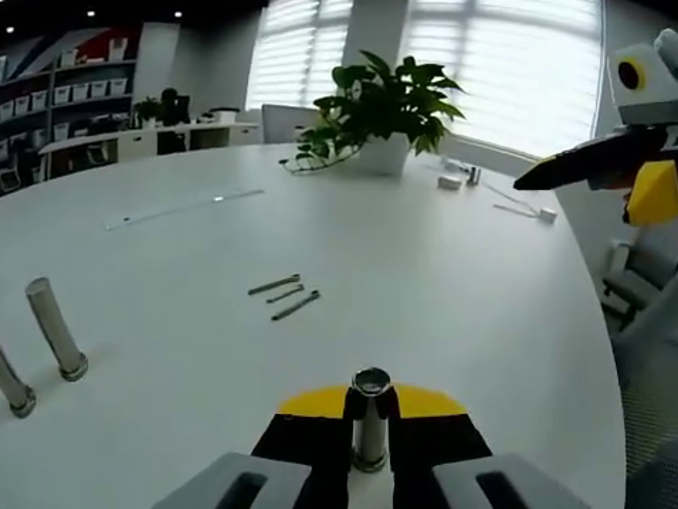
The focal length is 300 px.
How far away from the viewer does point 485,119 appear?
6.472 feet

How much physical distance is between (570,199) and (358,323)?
2.25 m

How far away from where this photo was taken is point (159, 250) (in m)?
0.29

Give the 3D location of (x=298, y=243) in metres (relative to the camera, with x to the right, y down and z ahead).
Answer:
(-0.047, -0.013, 0.348)

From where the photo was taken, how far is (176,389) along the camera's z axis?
146 mm

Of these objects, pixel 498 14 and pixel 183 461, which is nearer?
pixel 183 461

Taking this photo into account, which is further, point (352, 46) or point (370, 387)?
point (352, 46)

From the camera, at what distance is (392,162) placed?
80.4 centimetres

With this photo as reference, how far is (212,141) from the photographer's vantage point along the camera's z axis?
3035 millimetres

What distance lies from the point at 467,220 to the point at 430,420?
51.2 centimetres

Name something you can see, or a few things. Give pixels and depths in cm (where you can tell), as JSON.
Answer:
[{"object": "windows", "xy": [501, 50]}, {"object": "metal pin", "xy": [370, 420], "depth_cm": 10.4}]

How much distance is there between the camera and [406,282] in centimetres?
29.1

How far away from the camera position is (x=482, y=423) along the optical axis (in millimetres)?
145

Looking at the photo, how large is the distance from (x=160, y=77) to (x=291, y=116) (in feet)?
13.09

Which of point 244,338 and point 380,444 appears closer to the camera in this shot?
point 380,444

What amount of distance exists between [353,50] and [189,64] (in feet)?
11.11

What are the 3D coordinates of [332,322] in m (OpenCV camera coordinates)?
(-0.005, 0.052, 0.225)

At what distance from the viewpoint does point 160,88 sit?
3.73m
